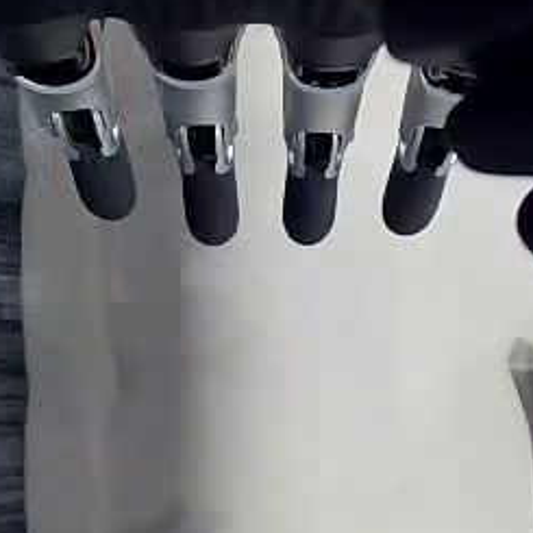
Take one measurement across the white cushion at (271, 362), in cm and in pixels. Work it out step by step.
Real span ≈ 41.8 cm
Edges: (28, 366), (520, 358)
Span in pixels = √((520 − 28)² + (366 − 358)²) = 492 px
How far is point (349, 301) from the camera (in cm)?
42.7
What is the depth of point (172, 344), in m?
0.436
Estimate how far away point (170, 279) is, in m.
0.439
